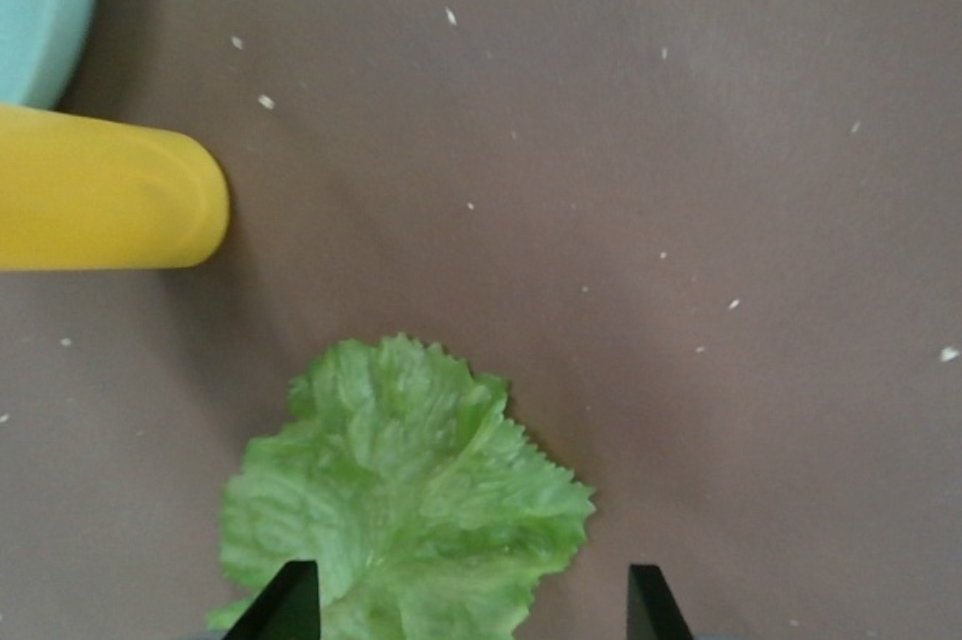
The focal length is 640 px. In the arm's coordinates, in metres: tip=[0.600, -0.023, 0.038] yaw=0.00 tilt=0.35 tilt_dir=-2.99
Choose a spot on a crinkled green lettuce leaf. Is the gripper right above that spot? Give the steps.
Crinkled green lettuce leaf: at (434, 517)
Going straight down, the gripper lands at: (518, 534)
Error right in the image ~ -0.028 m
Error up in the image ~ 0.002 m
Image right, in the arm's axes = (cos(yaw), sin(yaw)) = (cos(0.00), sin(0.00)) = (1.000, 0.000)
Image up, in the arm's axes = (-sin(yaw), cos(yaw)) = (0.000, 1.000)
Move = error right * image right + error up * image up = -0.028 * (1.000, 0.000) + 0.002 * (0.000, 1.000) = (-0.028, 0.002) m
New position = tip + move = (0.600, -0.023) + (-0.028, 0.002) = (0.572, -0.021) m
Distance to move = sqrt((-0.028)**2 + 0.002**2) = 0.028 m
Lined up (within 0.02 m)? 0.028 >= 0.02, so no
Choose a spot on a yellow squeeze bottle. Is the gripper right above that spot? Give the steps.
Yellow squeeze bottle: at (91, 192)
Going straight down, the gripper lands at: (518, 534)
Error right in the image ~ -0.112 m
Error up in the image ~ 0.103 m
Image right, in the arm's axes = (cos(yaw), sin(yaw)) = (cos(0.00), sin(0.00)) = (1.000, 0.000)
Image up, in the arm's axes = (-sin(yaw), cos(yaw)) = (0.000, 1.000)
Move = error right * image right + error up * image up = -0.112 * (1.000, 0.000) + 0.103 * (0.000, 1.000) = (-0.112, 0.103) m
New position = tip + move = (0.600, -0.023) + (-0.112, 0.103) = (0.488, 0.080) m
Distance to move = sqrt((-0.112)**2 + 0.103**2) = 0.152 m
Lined up (within 0.02 m)? 0.152 >= 0.02, so no
